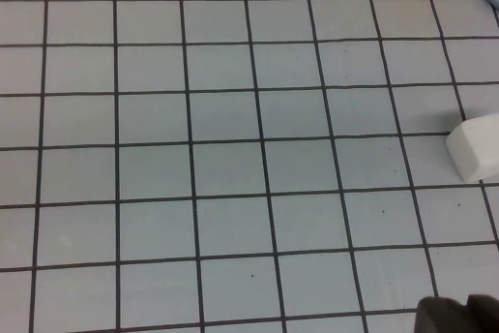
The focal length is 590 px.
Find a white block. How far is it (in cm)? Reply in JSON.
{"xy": [486, 146], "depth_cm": 42.4}
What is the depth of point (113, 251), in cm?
38.8
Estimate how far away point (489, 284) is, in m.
0.406
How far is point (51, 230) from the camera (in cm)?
38.9
